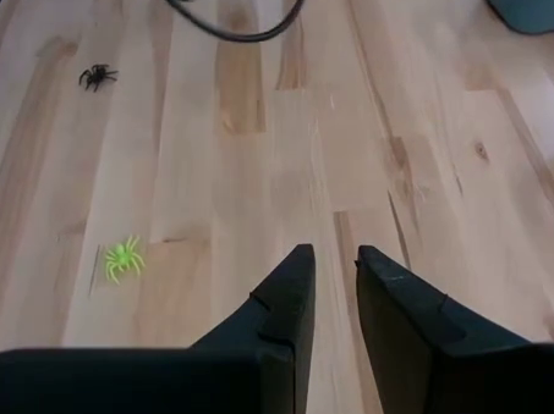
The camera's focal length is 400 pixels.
Pulling a blind down over this picture from the top, which disappears first: the green spider at x=125, y=258 or the small black spider at x=94, y=75?
the small black spider
Measuring sideways from the green spider at x=125, y=258, which edge of the frame, left or right, could a ruler reach in the shortest distance?
left
If the photo were flipped vertically, which side would the green spider at x=125, y=258 be on, right or left?
left
